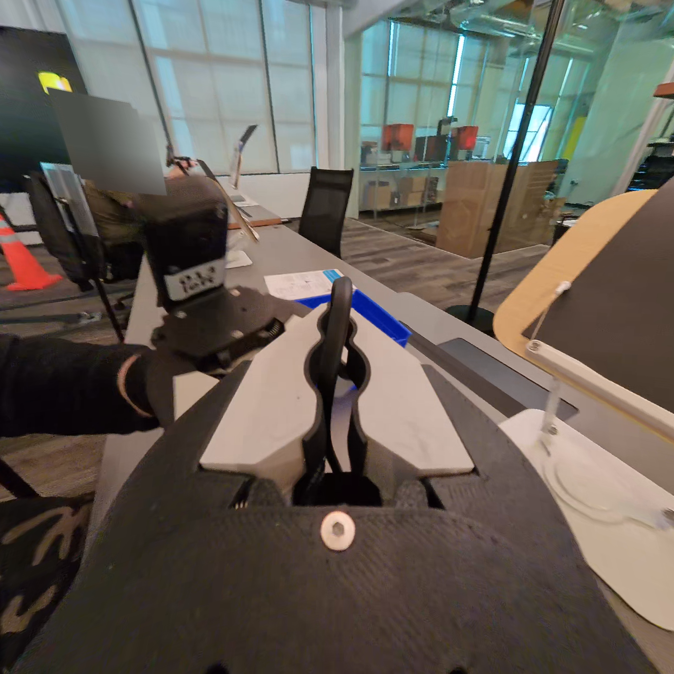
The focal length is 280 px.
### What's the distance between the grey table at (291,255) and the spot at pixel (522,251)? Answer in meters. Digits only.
3.39

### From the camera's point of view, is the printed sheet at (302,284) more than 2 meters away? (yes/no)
No.

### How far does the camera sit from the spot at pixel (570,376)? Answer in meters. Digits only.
0.29

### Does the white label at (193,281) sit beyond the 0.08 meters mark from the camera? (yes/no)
Yes.

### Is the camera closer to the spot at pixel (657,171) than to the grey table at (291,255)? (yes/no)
No.

